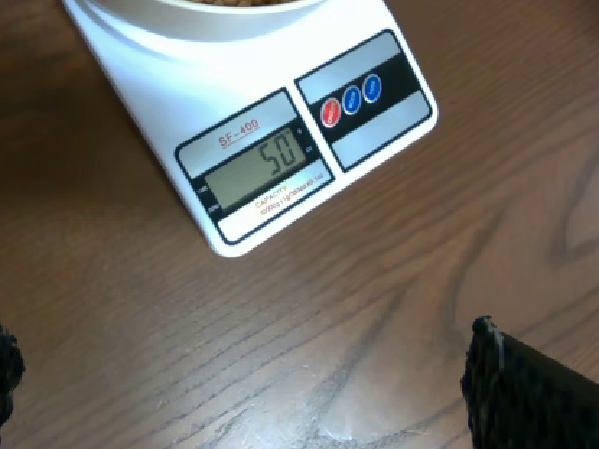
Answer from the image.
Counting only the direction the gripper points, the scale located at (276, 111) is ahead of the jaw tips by 161 mm.
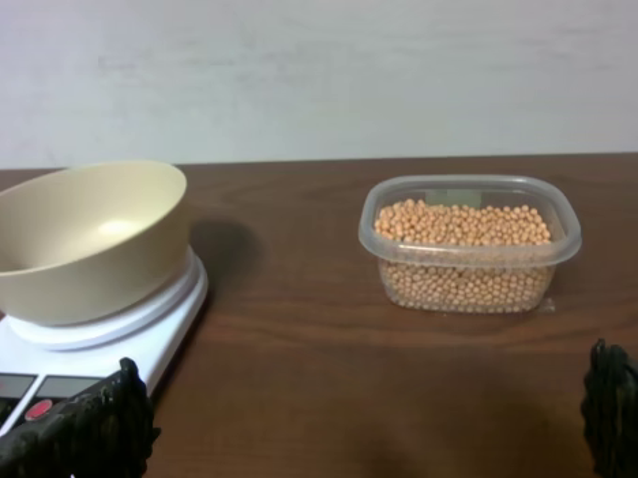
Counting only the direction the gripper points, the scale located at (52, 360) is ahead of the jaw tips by 173 mm.
